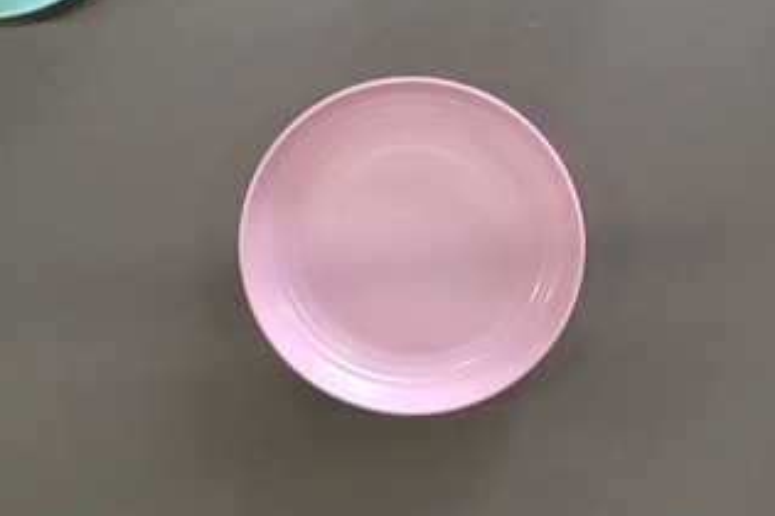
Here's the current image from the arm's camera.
[request] What would you say the width of the pink plate is?
[reply] 198 mm
[request] I'd like the distance from the camera to the pink plate.
[reply] 568 mm
